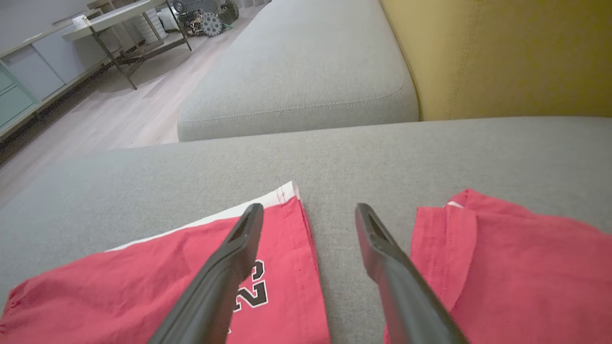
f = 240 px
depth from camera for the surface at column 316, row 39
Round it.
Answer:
25 in.
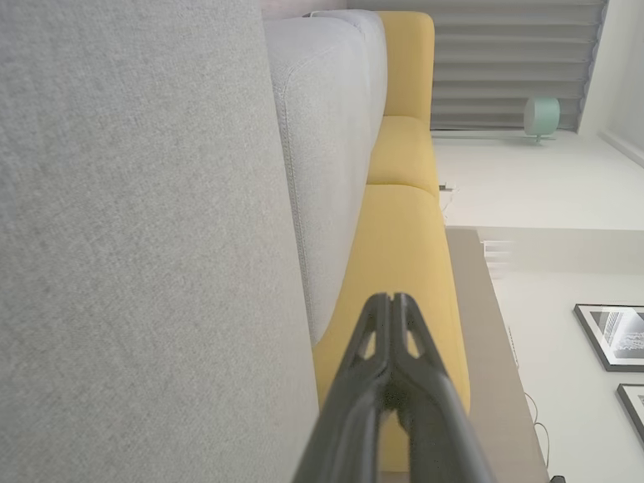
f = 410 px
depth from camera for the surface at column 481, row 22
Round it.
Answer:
126 in.
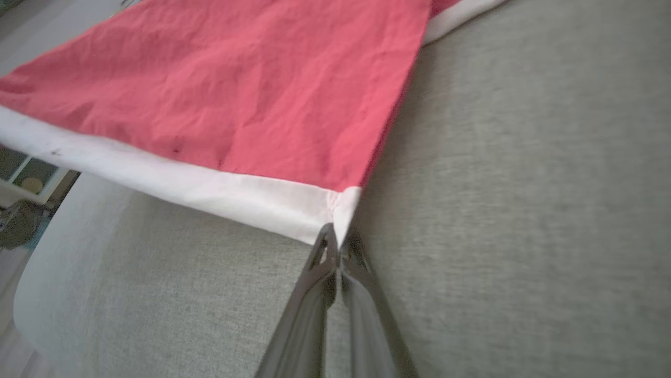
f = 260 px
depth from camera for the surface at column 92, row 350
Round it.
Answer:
6 in.
